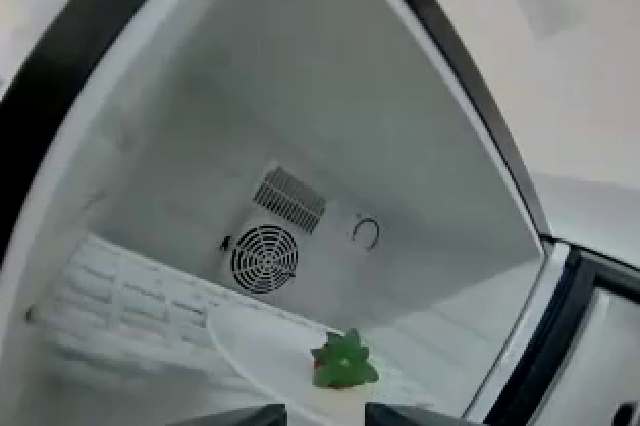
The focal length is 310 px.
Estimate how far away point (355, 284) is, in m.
0.43
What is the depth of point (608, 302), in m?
0.24
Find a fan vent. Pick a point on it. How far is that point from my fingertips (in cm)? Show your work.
Where the fingertips would meet: pixel (350, 401), depth ~ 11.0 cm
Fan vent: pixel (265, 259), depth ~ 33.5 cm
Forward = object depth - fingertip depth = 33.5 - 11.0 = 22.5 cm
Right of the fingertips ~ -7.8 cm
Down from the fingertips ~ -5.3 cm
Total distance = sqrt(forward**2 + right**2 + down**2) = sqrt(22.5**2 + (-7.8)**2 + (-5.3)**2) = 24.4 cm
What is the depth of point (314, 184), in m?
0.35
